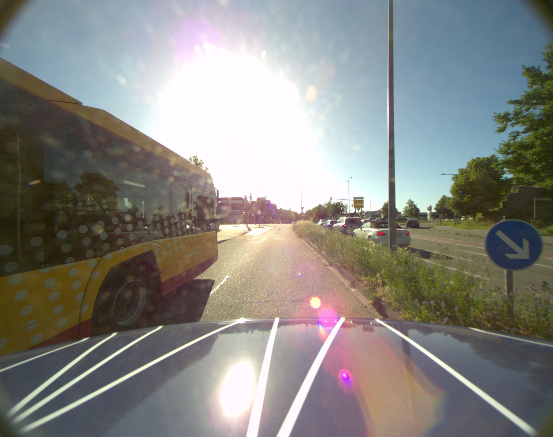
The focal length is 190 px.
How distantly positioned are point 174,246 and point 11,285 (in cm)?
225

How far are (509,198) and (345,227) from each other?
26.2 meters

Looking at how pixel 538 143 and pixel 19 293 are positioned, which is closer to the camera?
pixel 19 293

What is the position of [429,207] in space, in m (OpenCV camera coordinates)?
(60.38, -5.28, 77.23)

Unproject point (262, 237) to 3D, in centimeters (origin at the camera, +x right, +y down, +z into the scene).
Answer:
(-149, 157, 1854)

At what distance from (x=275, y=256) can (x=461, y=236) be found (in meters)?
18.1

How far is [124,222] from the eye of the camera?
523 centimetres

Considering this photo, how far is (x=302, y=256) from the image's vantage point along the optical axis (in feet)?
28.3

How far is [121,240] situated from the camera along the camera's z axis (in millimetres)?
2662

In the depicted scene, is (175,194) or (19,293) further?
(175,194)

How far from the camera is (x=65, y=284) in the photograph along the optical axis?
193 centimetres

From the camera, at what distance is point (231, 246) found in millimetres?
12921

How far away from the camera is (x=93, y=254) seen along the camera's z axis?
7.98 feet

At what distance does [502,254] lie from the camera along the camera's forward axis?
2199mm

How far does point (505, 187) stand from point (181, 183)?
1862 inches

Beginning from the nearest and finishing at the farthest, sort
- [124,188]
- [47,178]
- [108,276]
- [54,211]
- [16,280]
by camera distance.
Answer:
[16,280]
[108,276]
[47,178]
[124,188]
[54,211]

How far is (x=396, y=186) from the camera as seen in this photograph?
13.5 ft

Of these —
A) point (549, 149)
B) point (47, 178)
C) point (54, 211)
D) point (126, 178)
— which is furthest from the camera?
point (549, 149)

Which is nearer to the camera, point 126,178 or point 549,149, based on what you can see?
point 126,178

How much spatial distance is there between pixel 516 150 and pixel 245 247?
1834 cm

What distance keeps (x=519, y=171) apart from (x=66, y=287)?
21007 mm

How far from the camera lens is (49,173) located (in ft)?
11.0

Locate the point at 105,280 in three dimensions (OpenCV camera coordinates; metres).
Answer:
(-2.06, 0.72, 2.32)
